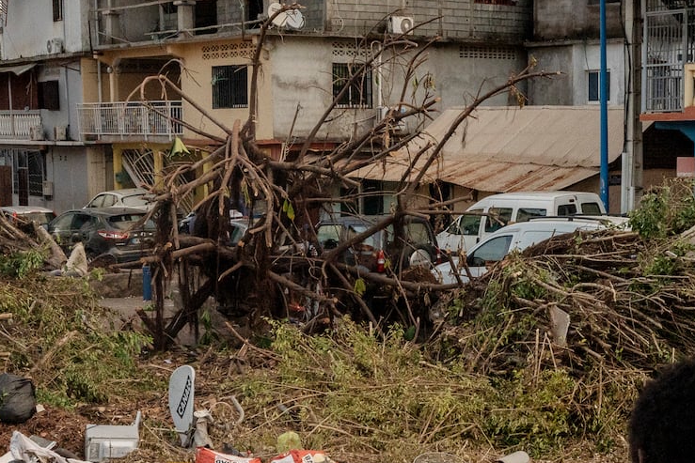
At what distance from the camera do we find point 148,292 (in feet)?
64.2

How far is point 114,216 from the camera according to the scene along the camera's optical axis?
27.8 m

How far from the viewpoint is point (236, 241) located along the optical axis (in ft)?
47.4

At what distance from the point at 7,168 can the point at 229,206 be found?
35981 millimetres

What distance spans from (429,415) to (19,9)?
3930cm

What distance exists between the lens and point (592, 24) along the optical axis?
35409 mm

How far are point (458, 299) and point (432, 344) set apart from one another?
572 mm

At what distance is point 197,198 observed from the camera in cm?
1802

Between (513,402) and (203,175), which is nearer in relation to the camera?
(513,402)

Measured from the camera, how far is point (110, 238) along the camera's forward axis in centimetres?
2638

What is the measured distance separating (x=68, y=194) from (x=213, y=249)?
31.5 metres

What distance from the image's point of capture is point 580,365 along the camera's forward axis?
10.9 m

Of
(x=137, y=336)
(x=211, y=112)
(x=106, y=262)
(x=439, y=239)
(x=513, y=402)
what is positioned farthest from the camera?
(x=211, y=112)

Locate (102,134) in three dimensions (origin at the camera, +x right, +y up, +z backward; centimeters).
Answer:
(-751, 297, -4201)

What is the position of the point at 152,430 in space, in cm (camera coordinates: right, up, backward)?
(-161, -166, -1112)

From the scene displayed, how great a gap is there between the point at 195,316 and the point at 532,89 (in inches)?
947

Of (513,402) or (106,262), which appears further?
(106,262)

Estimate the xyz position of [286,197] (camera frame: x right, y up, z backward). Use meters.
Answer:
(-0.62, 0.34, -13.79)

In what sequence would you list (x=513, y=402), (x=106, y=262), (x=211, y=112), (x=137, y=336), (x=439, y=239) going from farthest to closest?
(x=211, y=112)
(x=106, y=262)
(x=439, y=239)
(x=137, y=336)
(x=513, y=402)

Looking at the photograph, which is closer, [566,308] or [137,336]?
[566,308]

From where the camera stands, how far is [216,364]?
13354 millimetres

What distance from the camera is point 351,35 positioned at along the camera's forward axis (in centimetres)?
3630

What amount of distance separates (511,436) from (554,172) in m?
19.9
